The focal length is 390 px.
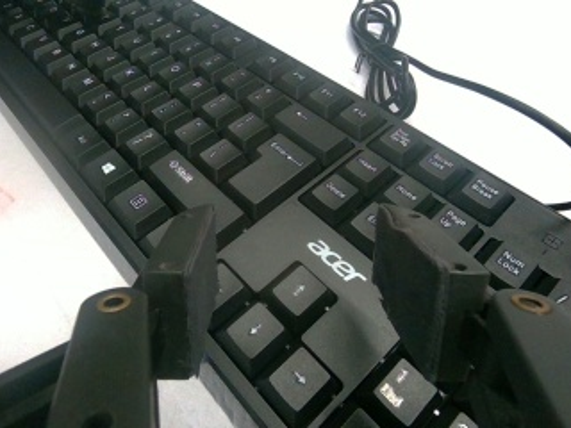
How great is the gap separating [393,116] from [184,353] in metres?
0.14

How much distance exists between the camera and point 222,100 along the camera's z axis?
177 millimetres

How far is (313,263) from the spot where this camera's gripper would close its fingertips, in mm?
26

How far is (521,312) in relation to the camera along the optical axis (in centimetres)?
6.6

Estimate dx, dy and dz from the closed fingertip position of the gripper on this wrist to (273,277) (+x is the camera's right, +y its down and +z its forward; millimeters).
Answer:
(-6, 15, 18)

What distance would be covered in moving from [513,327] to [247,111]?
145 millimetres

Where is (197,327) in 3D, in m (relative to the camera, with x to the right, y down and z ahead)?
(-0.018, 0.023, 0.077)

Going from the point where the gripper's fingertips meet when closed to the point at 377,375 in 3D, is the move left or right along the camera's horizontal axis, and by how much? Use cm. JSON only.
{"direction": "right", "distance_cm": 2.5}

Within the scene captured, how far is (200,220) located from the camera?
0.09 m

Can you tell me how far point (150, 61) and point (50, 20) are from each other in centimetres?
8.5

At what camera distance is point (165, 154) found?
16.2 cm

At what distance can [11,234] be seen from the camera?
157 millimetres

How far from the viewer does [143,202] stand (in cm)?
14.5

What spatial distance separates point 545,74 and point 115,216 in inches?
9.86

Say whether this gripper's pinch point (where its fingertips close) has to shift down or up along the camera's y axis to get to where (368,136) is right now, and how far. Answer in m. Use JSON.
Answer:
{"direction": "up", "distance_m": 0.040}

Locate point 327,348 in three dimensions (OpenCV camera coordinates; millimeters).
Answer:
(12, 41, 118)

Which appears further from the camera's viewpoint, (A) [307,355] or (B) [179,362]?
(A) [307,355]

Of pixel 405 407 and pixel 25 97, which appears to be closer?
pixel 405 407

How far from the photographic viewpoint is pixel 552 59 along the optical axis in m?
0.25

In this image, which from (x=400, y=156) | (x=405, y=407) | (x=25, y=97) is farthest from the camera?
(x=25, y=97)

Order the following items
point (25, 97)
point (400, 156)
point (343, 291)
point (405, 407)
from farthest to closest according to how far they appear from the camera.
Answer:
point (25, 97)
point (400, 156)
point (343, 291)
point (405, 407)

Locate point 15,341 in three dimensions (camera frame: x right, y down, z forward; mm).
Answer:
(-95, 45, 130)

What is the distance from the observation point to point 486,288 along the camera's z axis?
72mm

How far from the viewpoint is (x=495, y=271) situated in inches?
5.10

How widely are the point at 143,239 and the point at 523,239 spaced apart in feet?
0.44

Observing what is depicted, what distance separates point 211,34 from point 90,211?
0.399 ft

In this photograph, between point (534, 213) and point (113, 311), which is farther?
point (534, 213)
